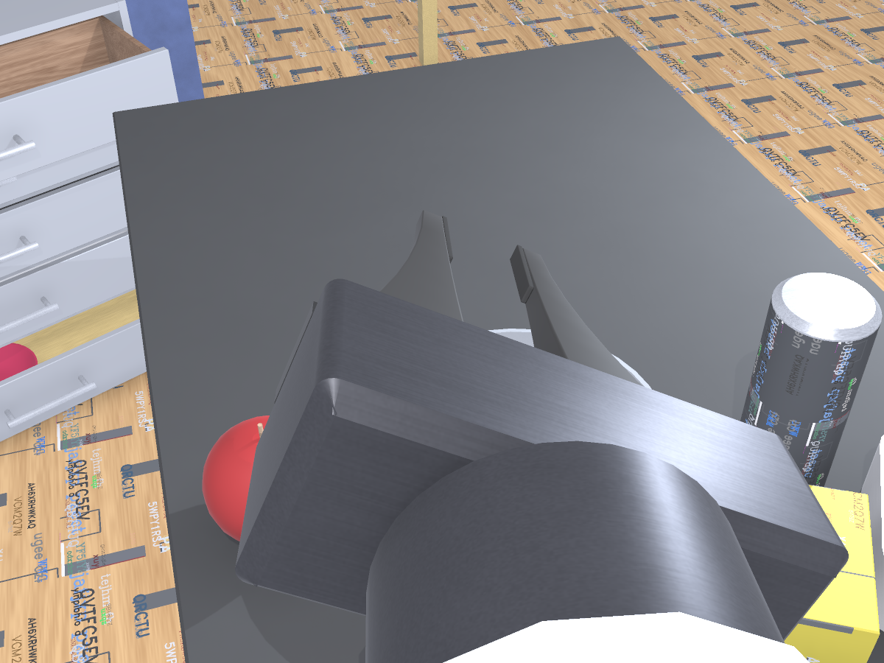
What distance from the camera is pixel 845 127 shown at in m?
2.28

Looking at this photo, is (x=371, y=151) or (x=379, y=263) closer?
(x=379, y=263)

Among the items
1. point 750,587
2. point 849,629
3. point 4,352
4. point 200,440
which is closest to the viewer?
point 750,587

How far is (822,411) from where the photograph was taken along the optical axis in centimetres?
52.5

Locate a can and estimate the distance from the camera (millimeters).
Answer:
(812, 366), 507 millimeters

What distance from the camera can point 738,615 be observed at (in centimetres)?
12.9

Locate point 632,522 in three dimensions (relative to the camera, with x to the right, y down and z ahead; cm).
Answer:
(2.6, 2.6, 13.8)

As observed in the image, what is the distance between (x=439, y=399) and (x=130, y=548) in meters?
1.37

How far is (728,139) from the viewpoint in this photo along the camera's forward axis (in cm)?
225.1

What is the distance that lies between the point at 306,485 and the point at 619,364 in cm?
10.8

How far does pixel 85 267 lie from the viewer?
158.8 cm

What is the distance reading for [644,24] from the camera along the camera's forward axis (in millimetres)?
2710

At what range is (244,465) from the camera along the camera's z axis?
527 millimetres

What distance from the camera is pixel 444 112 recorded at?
0.94 m

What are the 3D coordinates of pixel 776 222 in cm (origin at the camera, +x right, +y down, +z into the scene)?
(26.0, -8.4, 79.7)

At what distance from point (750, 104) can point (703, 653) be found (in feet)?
7.96

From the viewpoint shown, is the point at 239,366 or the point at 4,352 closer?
the point at 239,366

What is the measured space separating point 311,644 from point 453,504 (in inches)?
15.71
